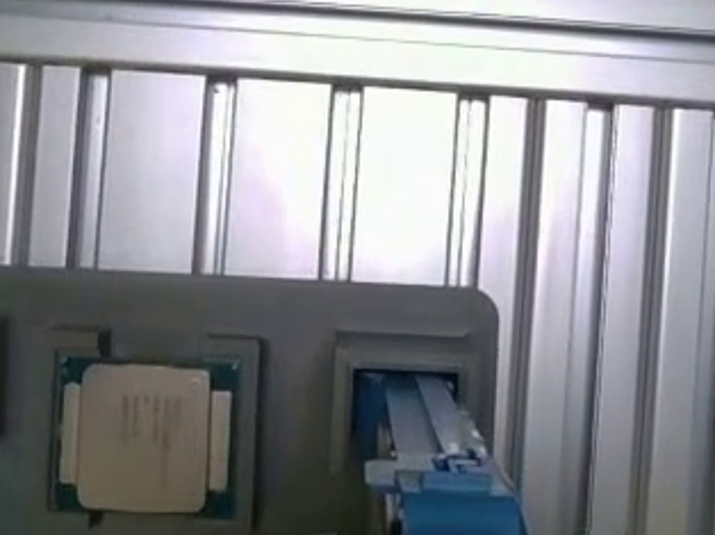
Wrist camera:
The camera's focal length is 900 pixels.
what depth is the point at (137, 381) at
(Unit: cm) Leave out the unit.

26.0

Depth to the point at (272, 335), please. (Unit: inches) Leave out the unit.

10.7

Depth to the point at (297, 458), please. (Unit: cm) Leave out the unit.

27.1

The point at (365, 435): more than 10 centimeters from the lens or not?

yes

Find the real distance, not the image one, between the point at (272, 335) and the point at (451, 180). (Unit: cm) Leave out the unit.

7.3

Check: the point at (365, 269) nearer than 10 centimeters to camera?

no

